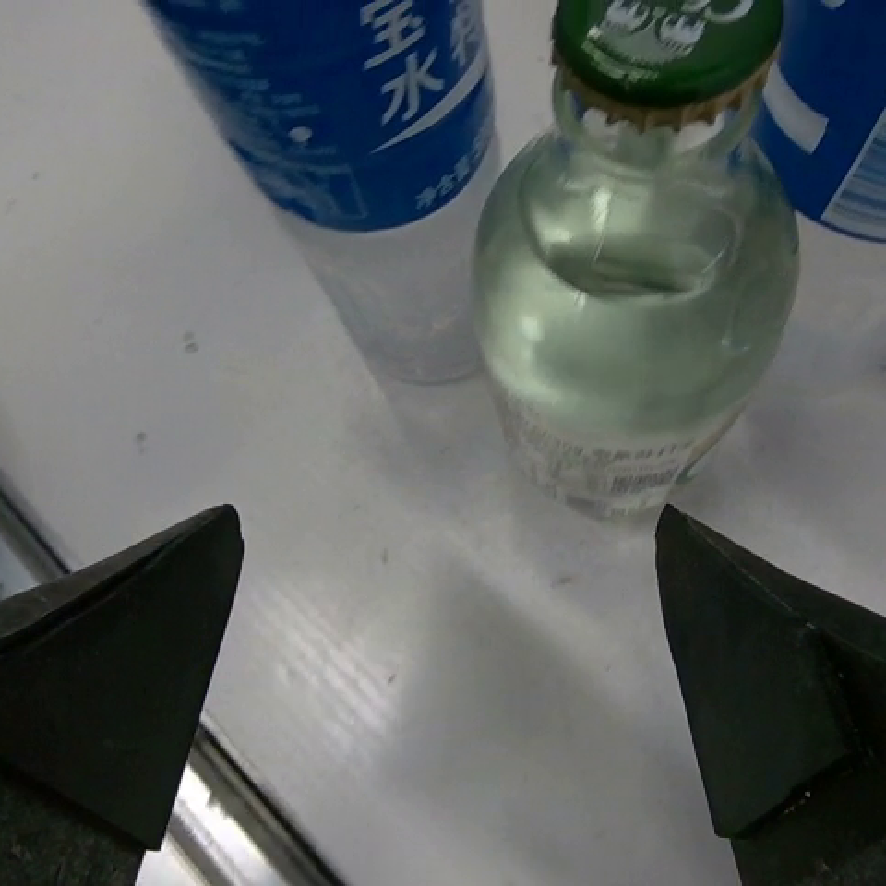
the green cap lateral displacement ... 1 in right
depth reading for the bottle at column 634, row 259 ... 5 in
